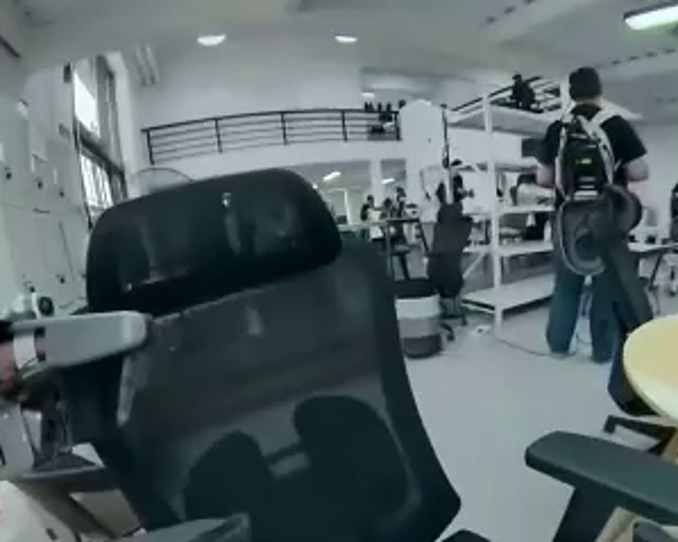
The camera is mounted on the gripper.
Looking at this photo, what's the depth of the surface at (447,307)? Measure in metres.

2.92

How far is the surface at (282,98) from where the picture was taken? Measure in metres.

7.52

How far off is the surface at (400,452) from whoever took this picture? Measure in metres.

0.48

Is the distance from the camera to the surface at (239,146) greater than the distance to the surface at (275,395)? (yes/no)

Yes

How far into the scene is the surface at (402,397), counting from the camera? Measure in metres.

0.51

Please compute the straight-line distance between the surface at (447,307) and the surface at (402,397). Measure in metres.

2.55

If you stretched a string from the surface at (400,452) straight to the surface at (239,146), how long would it be? Measure in metres.

7.87

